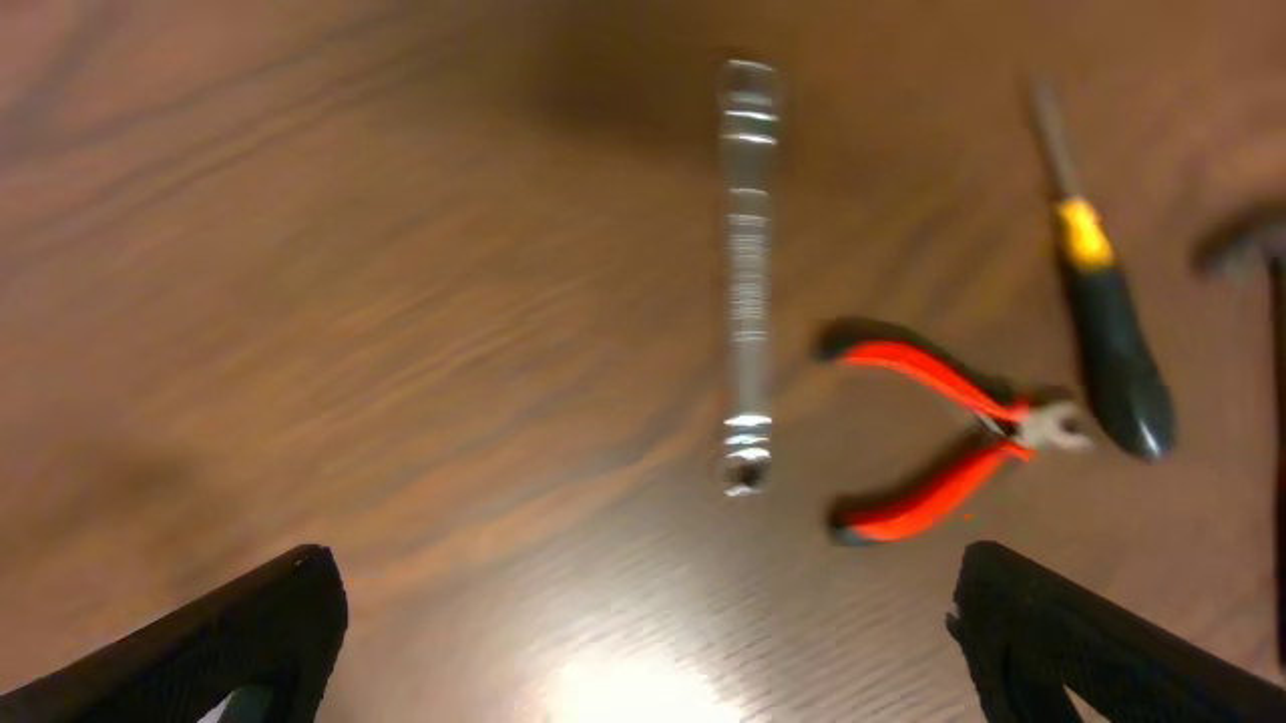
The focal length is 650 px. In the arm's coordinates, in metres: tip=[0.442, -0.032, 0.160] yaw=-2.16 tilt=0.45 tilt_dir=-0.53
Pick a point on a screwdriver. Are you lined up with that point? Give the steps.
Screwdriver: at (1132, 404)
Going straight down, the gripper lands at: (650, 452)
Offset right in the image ≈ 0.184 m
Offset up in the image ≈ 0.021 m
Image right, in the arm's axes = (cos(yaw), sin(yaw)) = (cos(-2.16), sin(-2.16)) = (-0.556, -0.831)
Image up, in the arm's axes = (-sin(yaw), cos(yaw)) = (0.831, -0.556)
Move = offset right × image right + offset up × image up = 0.184 × (-0.556, -0.831) + 0.021 × (0.831, -0.556) = (-0.085, -0.165) m
Target = tip + move = (0.442, -0.032) + (-0.085, -0.165) = (0.357, -0.197) m
Distance to move = √((-0.085)² + (-0.165)²) = 0.186 m
Lined up (within 0.02 m)? 0.186 ≥ 0.02, so no
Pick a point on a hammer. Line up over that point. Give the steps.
Hammer: at (1248, 242)
Going straight down, the gripper lands at: (650, 452)
Offset right in the image ≈ 0.234 m
Offset up in the image ≈ 0.084 m
Image right, in the arm's axes = (cos(yaw), sin(yaw)) = (cos(-2.16), sin(-2.16)) = (-0.556, -0.831)
Image up, in the arm's axes = (-sin(yaw), cos(yaw)) = (0.831, -0.556)
Move = offset right × image right + offset up × image up = 0.234 × (-0.556, -0.831) + 0.084 × (0.831, -0.556) = (-0.060, -0.241) m
Target = tip + move = (0.442, -0.032) + (-0.060, -0.241) = (0.382, -0.273) m
Distance to move = √((-0.060)² + (-0.241)²) = 0.248 m
Already lined up (within 0.02 m)? 0.248 ≥ 0.02, so no
